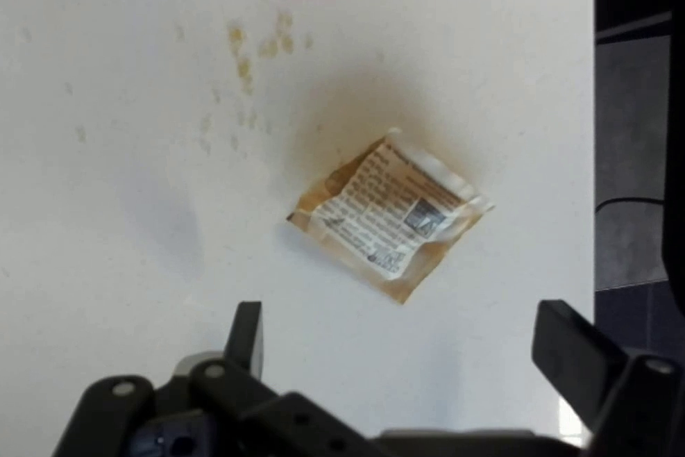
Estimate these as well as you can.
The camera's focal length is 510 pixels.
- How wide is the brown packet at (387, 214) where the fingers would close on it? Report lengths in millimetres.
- Best guess: 49 mm.
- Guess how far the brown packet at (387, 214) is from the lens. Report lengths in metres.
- Maybe 0.170 m.
